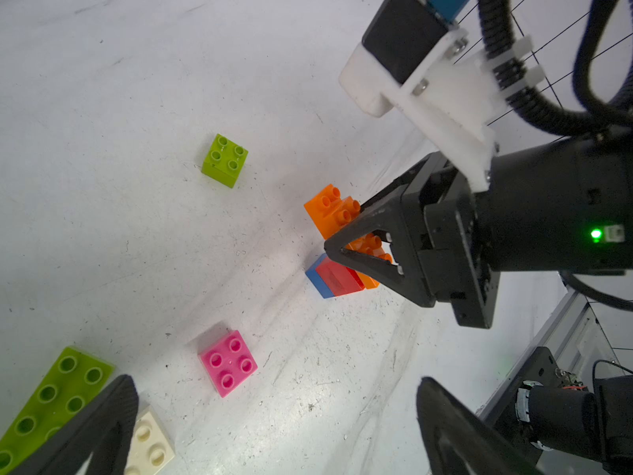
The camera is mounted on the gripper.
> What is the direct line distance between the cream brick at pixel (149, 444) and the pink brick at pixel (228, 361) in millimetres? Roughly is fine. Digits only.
62
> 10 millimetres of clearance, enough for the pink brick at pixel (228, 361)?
No.
